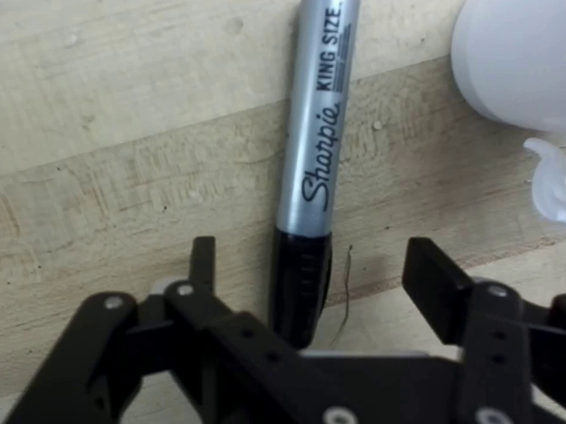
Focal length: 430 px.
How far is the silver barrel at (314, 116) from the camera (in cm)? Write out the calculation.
True size ≈ 2.0 cm
Endpoints: (290, 113), (344, 120)
Size in the image = √((344 − 290)² + (120 − 113)²) = 54 px
Depth = focal length × true size ÷ size in the image = 430 × 2.0 ÷ 54 = 15.9 cm
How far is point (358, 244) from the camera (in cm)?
18.9
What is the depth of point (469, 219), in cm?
19.1
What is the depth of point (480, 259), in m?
0.195
